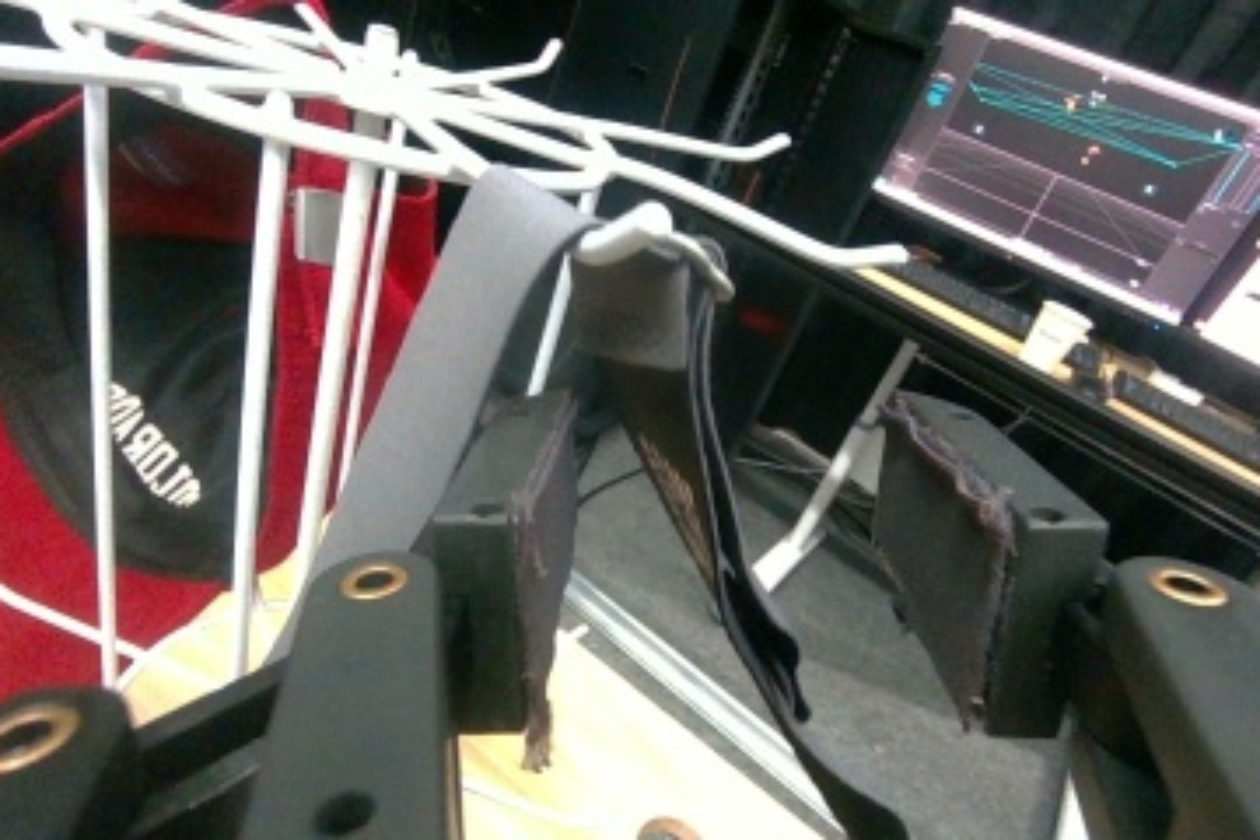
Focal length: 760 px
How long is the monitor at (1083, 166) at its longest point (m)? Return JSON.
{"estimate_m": 0.58}
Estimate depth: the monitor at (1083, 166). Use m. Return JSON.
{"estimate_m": 1.32}
